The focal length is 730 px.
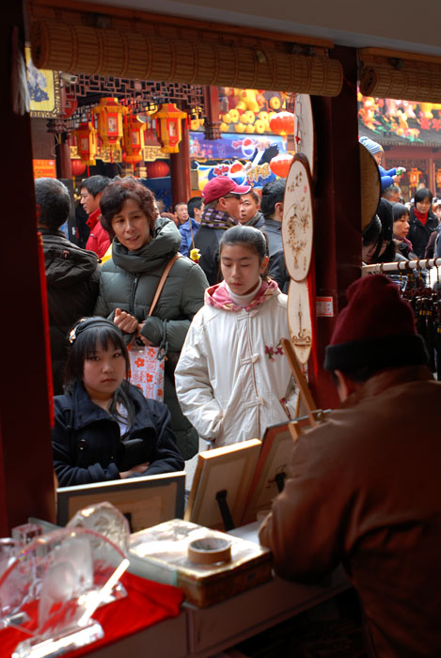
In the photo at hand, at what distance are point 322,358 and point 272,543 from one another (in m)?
1.21

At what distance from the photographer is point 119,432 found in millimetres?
2080

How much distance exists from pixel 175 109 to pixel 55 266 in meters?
6.21

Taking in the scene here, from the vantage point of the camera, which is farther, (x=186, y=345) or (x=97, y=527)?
(x=186, y=345)

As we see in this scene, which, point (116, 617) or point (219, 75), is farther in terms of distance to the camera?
point (219, 75)

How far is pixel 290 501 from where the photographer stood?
4.37 ft

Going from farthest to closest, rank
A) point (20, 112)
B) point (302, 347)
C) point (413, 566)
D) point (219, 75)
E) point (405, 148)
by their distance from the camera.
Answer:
1. point (405, 148)
2. point (302, 347)
3. point (219, 75)
4. point (20, 112)
5. point (413, 566)

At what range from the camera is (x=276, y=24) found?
2.05m

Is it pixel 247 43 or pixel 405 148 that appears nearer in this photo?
pixel 247 43

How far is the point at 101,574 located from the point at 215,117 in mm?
7997

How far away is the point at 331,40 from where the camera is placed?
7.43ft

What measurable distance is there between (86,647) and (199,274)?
5.94ft

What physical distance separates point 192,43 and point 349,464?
45.9 inches

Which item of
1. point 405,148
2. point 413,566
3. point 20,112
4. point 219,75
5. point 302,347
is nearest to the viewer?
point 413,566

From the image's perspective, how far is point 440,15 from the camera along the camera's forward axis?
95.2 inches

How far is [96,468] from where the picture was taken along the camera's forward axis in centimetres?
193

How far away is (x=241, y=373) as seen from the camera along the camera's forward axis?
252 cm

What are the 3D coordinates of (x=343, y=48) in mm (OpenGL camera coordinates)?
(394, 898, -2334)

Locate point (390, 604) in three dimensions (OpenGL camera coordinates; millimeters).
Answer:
(307, -498, -1317)

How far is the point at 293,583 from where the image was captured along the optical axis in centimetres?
149

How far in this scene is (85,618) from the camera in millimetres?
1264

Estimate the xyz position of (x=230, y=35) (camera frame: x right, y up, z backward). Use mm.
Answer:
(28, 798, -1980)

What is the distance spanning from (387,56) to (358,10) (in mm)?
253
